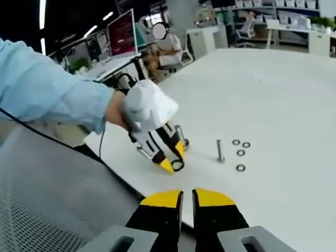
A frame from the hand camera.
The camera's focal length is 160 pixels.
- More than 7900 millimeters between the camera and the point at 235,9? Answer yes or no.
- No
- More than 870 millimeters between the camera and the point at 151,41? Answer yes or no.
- Yes
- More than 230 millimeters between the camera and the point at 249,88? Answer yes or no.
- Yes
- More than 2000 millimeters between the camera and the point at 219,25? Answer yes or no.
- Yes
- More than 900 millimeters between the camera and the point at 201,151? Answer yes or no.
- No
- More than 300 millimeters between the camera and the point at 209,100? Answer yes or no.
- Yes
